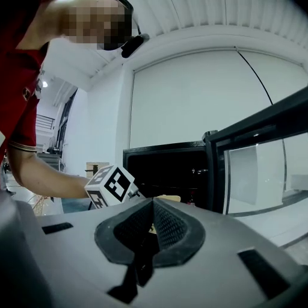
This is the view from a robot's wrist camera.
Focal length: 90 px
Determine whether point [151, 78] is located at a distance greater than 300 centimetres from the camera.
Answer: No.
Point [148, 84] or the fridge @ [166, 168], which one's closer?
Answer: The fridge @ [166, 168].
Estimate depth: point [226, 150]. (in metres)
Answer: Roughly 0.180 metres.
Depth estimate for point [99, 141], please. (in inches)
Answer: Roughly 47.1 inches.
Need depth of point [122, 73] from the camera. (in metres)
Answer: Roughly 1.216 metres.
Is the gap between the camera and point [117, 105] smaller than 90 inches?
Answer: Yes.
